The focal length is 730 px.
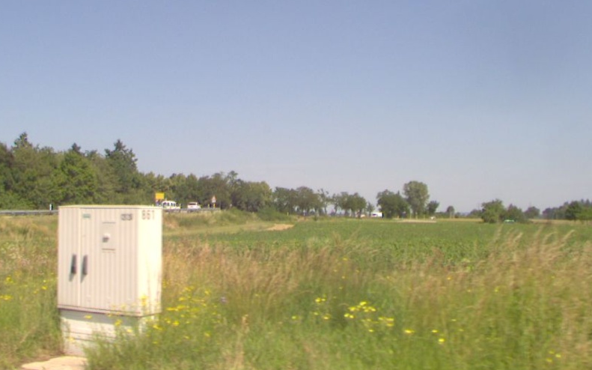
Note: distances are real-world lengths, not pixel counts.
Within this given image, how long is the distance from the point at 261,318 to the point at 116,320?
145 cm

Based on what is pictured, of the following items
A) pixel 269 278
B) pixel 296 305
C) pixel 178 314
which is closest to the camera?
pixel 178 314

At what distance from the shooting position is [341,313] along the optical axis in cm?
787

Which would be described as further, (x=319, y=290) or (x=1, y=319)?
(x=319, y=290)

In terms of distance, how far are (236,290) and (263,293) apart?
35 centimetres

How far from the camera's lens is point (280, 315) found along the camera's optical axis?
25.3 feet

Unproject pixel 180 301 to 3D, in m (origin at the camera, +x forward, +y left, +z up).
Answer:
(7.70, 1.23, -1.19)

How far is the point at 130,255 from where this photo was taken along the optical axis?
7.33 metres

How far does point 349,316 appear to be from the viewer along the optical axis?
7.44m

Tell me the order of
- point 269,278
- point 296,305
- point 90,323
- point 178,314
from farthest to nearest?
1. point 269,278
2. point 296,305
3. point 90,323
4. point 178,314

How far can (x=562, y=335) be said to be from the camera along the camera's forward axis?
6514 mm

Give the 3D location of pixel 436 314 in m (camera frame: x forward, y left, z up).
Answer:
(7.42, -1.35, -1.22)

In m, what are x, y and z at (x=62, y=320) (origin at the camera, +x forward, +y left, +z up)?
(7.73, 2.54, -1.41)

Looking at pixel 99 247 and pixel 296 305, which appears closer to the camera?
pixel 99 247

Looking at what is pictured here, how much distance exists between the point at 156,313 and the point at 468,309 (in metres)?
3.16

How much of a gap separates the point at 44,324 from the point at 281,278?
102 inches

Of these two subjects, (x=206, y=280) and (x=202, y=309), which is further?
(x=206, y=280)

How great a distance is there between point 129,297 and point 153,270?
0.36 meters

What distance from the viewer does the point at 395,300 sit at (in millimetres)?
8525

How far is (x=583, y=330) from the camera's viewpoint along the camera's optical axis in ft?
20.5

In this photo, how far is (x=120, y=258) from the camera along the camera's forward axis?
7377 millimetres

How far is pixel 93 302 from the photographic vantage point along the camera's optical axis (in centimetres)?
750

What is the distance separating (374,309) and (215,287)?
193cm
